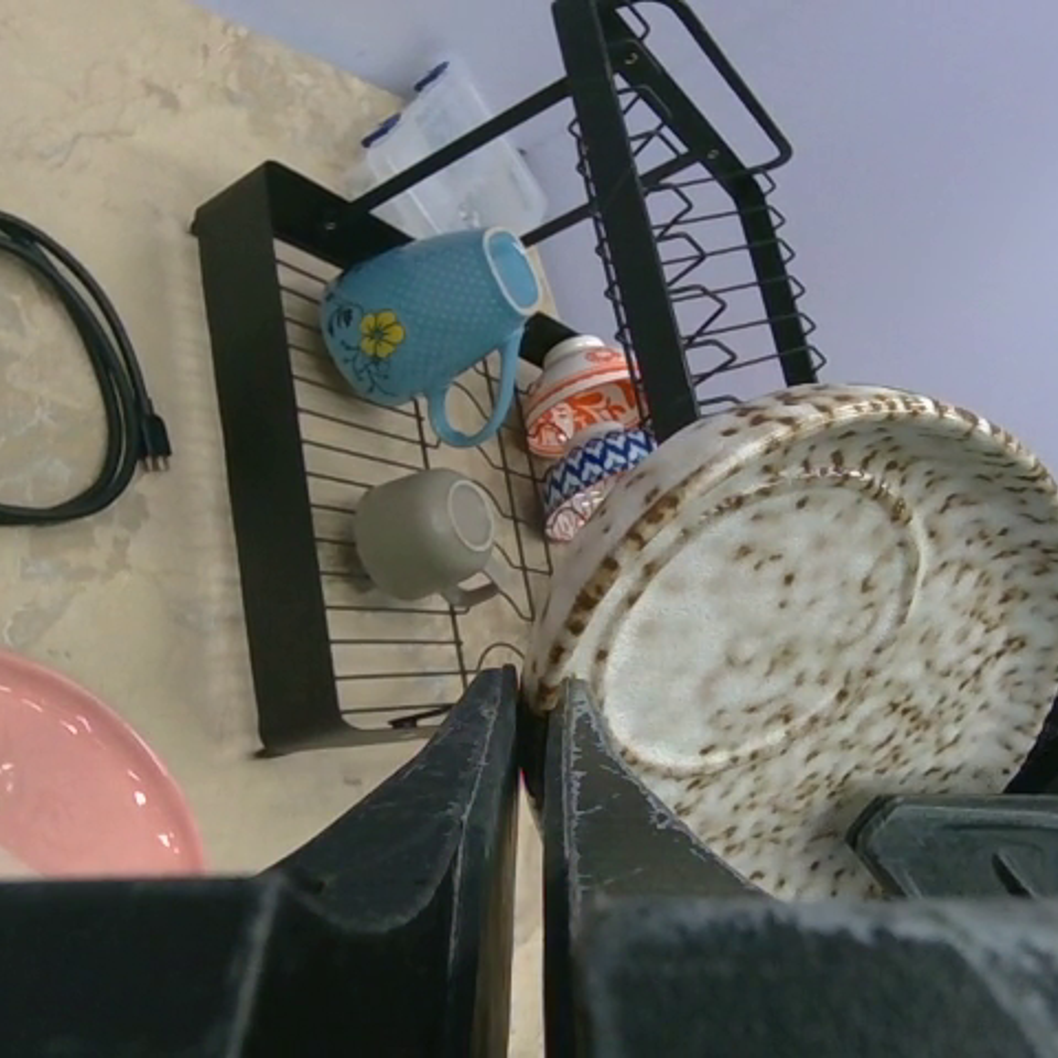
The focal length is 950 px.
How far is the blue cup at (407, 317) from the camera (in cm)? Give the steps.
Real size ≈ 10.8 cm
Edges: (327, 295), (518, 348)
Size in pixels = √((518 − 327)² + (348 − 295)²) = 198 px
Depth = focal length × real size / size in pixels = 950 × 10.8 / 198 = 51.8 cm
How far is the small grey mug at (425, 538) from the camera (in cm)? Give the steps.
Real size ≈ 7.2 cm
Edges: (355, 538), (494, 538)
Size in pixels = 494 − 355 = 139 px
Depth = focal length × real size / size in pixels = 950 × 7.2 / 139 = 49.2 cm
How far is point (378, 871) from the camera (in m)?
0.074
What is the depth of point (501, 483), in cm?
65.4
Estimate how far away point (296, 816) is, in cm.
44.4
